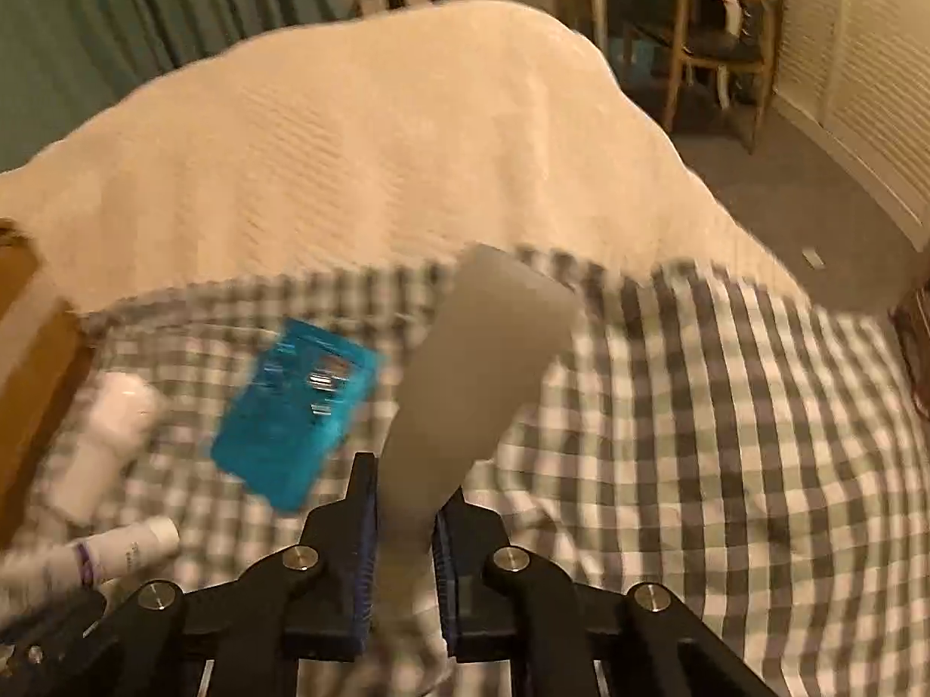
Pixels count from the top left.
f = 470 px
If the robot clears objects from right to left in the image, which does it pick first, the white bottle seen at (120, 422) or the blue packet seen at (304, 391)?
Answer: the blue packet
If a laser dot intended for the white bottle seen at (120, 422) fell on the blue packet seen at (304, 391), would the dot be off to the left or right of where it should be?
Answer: right
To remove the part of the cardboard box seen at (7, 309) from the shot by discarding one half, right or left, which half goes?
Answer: left
